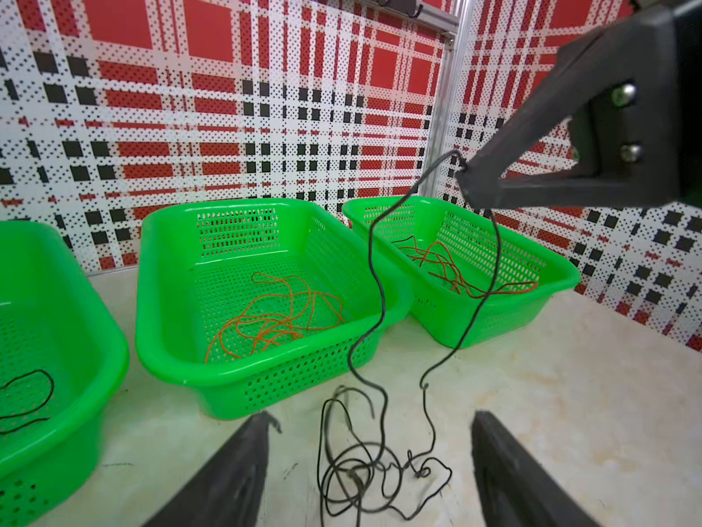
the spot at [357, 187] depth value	79cm
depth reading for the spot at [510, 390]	35cm
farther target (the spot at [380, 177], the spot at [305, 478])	The spot at [380, 177]
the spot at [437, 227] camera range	67cm
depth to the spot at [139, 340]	24cm
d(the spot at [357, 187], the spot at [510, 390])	58cm
